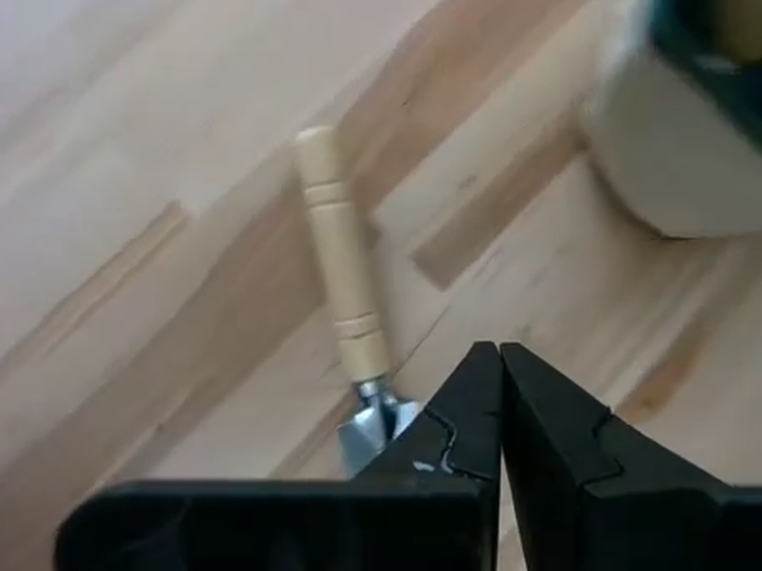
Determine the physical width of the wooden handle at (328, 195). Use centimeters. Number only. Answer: 1.8
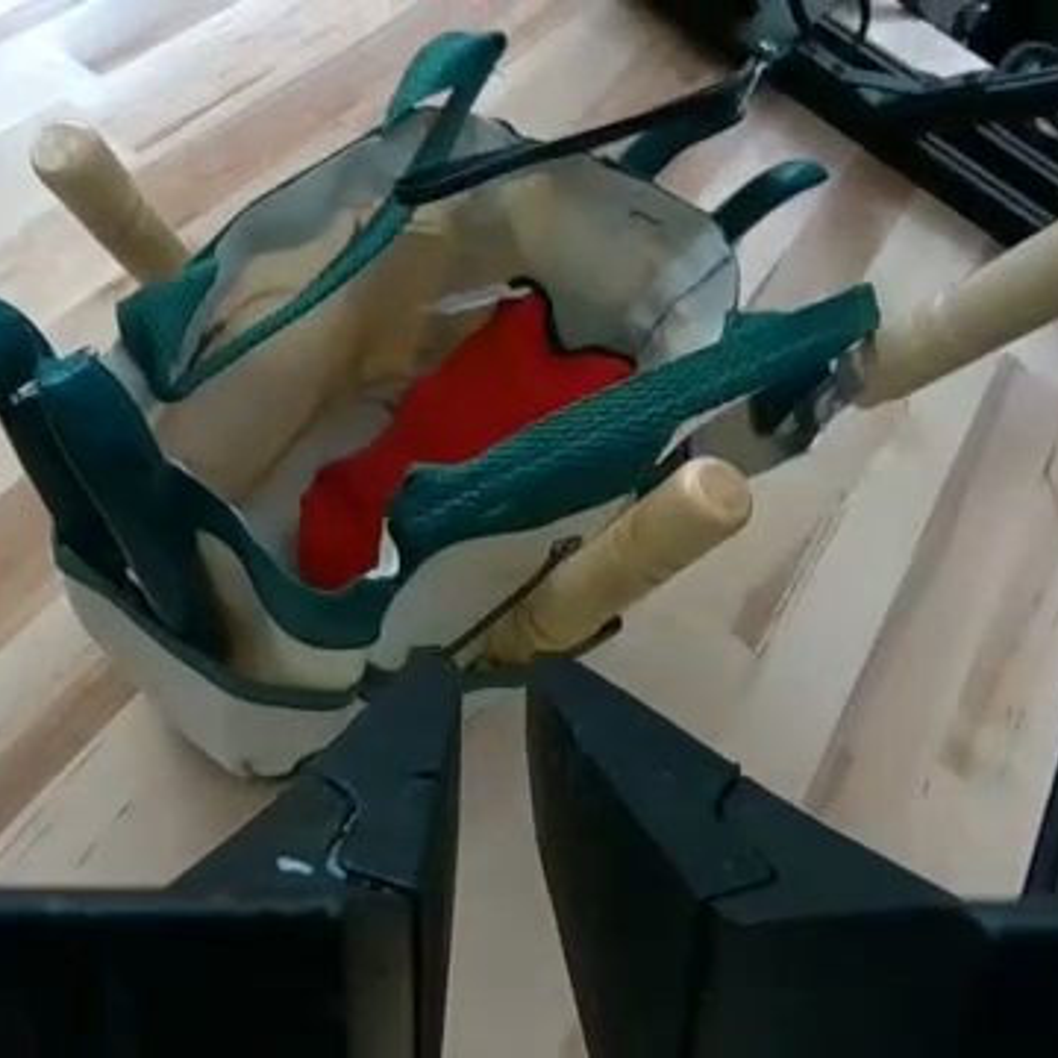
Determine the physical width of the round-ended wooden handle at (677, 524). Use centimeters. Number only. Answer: 1.7
